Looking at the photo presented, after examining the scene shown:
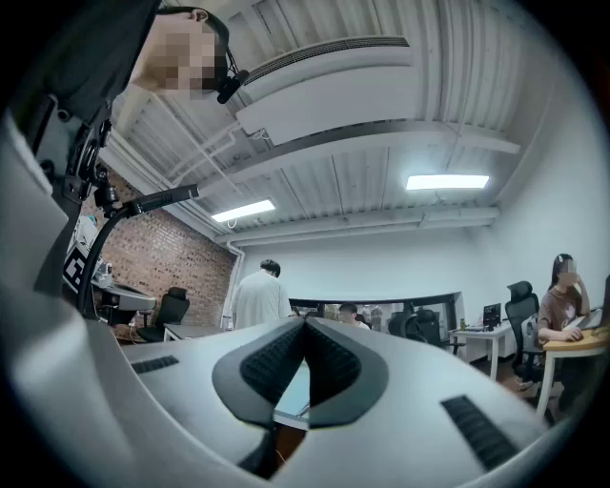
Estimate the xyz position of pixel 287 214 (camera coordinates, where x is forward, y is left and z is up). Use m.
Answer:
(2.778, 0.345, 0.560)

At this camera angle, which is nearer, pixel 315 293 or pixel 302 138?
pixel 302 138

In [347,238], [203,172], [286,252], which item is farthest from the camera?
[286,252]

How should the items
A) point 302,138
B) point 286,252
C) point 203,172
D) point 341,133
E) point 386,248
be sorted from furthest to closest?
point 286,252 → point 386,248 → point 203,172 → point 302,138 → point 341,133

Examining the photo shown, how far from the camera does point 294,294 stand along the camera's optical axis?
260.6cm

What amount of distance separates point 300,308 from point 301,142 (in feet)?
8.716

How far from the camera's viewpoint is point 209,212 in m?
2.641

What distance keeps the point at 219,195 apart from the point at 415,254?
354.8 centimetres

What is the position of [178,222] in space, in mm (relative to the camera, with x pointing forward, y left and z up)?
(2057, 2241, 370)

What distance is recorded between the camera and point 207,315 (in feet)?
7.821

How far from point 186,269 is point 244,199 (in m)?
1.661

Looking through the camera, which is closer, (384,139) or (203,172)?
(384,139)

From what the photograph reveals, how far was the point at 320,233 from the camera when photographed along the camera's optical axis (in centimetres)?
236.3

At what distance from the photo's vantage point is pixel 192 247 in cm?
230.1

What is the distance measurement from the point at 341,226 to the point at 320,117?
1421 millimetres

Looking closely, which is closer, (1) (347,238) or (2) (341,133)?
(2) (341,133)

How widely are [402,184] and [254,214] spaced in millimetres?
2679

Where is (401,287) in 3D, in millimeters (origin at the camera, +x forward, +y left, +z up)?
(2034, -1581, -720)

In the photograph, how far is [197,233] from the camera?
2439mm

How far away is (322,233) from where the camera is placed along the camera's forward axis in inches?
92.56

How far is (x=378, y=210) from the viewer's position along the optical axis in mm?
2387

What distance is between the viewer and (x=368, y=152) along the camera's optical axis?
148.5 centimetres

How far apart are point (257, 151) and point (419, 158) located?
6.806ft
